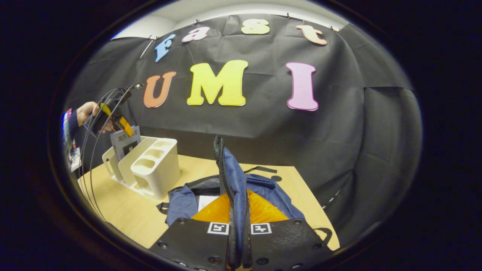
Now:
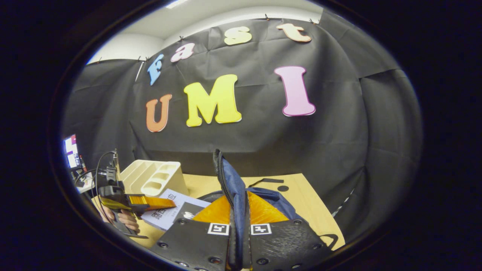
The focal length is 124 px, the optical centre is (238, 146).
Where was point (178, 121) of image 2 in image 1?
[178, 98]
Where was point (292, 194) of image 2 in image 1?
[285, 186]
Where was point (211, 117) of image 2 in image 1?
[214, 98]
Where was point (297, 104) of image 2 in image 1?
[302, 99]
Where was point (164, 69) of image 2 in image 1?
[173, 48]
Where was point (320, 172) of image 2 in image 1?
[311, 167]
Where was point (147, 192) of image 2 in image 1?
[137, 171]
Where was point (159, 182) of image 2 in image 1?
[152, 159]
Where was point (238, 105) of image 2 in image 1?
[244, 90]
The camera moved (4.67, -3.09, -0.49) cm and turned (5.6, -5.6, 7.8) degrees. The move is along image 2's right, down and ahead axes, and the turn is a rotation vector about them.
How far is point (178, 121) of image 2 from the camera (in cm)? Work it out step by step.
In image 1: (178, 98)
Lens distortion: too large to triangulate
Estimated depth ≈ 72.3 cm
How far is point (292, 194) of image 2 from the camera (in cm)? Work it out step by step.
In image 1: (285, 186)
Lens distortion: too large to triangulate
Estimated depth ≈ 47.9 cm
